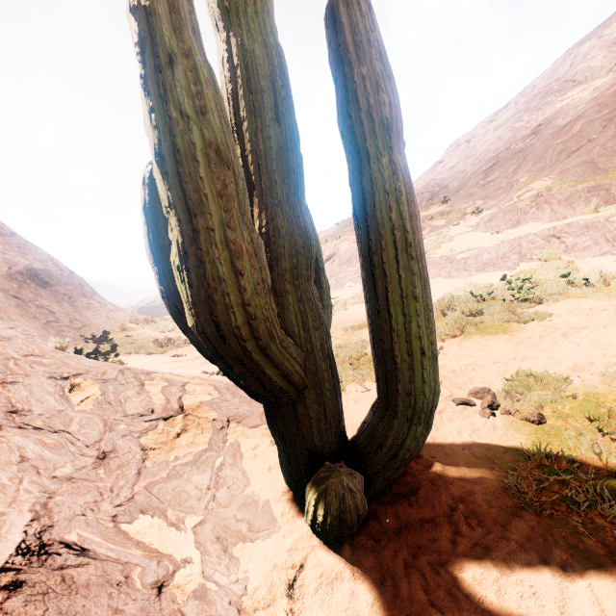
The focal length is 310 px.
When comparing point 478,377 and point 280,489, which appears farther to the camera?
point 478,377

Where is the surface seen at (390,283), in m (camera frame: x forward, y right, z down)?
(1.73, 0.46, -0.14)

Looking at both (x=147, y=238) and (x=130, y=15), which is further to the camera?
(x=147, y=238)

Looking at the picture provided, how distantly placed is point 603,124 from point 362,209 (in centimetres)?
2129

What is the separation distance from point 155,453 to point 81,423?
57cm

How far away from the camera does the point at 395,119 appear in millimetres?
1722

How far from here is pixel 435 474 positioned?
2.06m

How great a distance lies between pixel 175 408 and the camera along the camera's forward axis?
2648mm

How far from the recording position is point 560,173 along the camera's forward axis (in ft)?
48.6

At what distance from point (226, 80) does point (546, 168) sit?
66.7 feet

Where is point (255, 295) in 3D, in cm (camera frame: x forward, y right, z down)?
(131, -22, -6)

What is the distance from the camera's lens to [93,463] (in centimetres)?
190

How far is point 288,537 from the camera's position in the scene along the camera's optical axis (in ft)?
5.49

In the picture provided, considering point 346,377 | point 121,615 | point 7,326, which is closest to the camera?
point 121,615

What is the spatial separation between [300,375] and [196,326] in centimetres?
64

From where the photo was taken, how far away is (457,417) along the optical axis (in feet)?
9.39

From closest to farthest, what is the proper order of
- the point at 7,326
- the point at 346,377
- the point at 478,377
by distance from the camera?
the point at 478,377, the point at 346,377, the point at 7,326

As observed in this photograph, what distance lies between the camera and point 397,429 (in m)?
1.78

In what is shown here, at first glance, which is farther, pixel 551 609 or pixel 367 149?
pixel 367 149

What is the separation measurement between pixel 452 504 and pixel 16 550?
205cm

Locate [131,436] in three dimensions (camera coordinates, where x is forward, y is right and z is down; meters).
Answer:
(2.20, -1.26, 0.92)

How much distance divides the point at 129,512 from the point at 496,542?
6.17 feet

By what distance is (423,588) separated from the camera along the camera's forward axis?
53.6 inches
